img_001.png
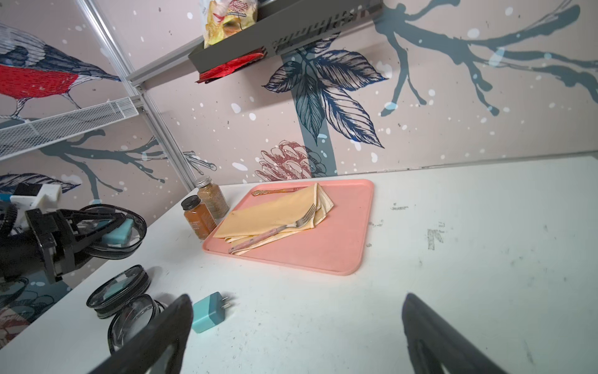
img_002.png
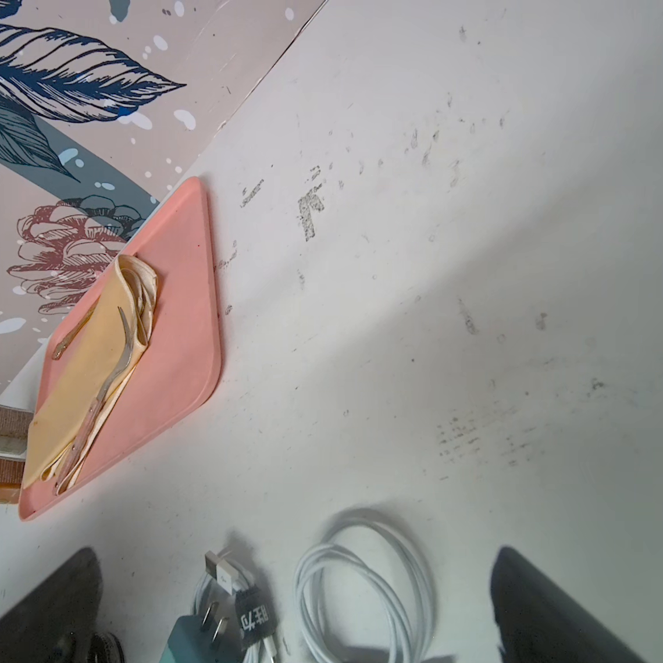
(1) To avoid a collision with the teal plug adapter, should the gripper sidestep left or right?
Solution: Right.
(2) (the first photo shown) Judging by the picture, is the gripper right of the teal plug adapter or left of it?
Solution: Right.
